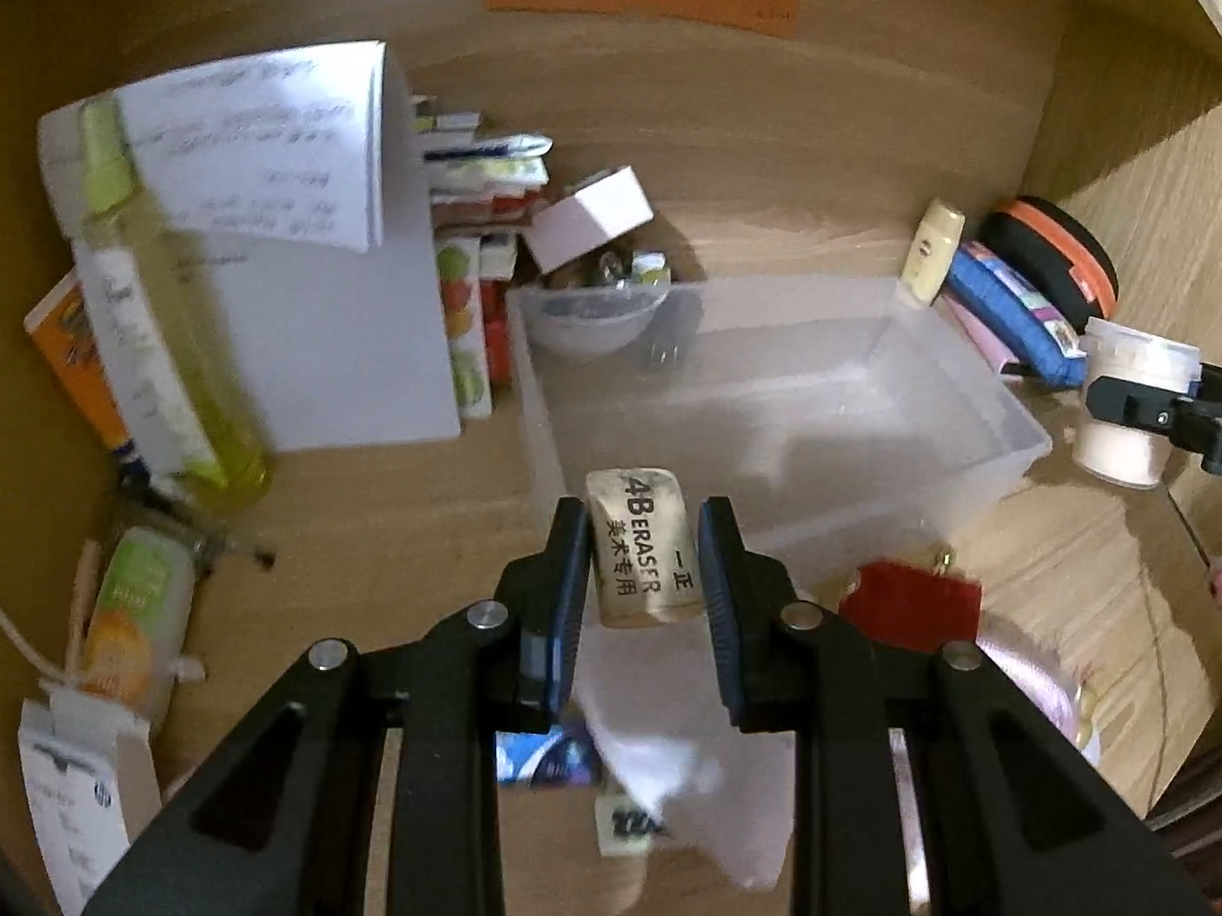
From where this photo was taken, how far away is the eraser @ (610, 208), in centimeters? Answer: Around 28.7cm.
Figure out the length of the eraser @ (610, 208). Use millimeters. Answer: Around 71mm.
